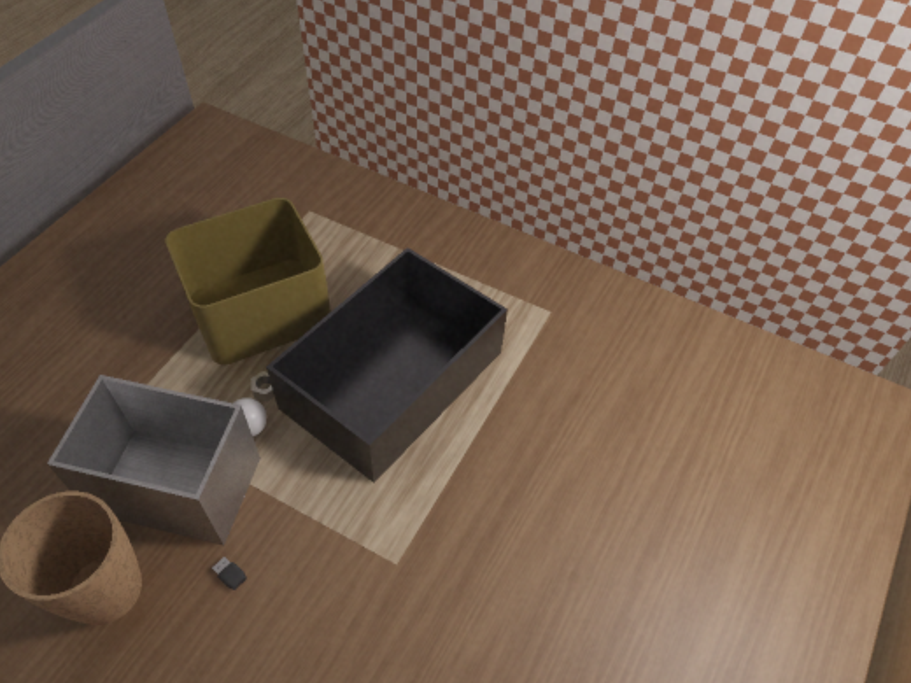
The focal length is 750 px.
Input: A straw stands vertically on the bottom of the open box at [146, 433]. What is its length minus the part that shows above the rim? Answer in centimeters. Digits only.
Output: 9
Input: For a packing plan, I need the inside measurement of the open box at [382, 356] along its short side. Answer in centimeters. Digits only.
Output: 12
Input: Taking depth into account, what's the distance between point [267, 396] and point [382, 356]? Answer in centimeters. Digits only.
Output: 13
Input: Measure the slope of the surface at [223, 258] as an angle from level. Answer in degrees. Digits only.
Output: 90
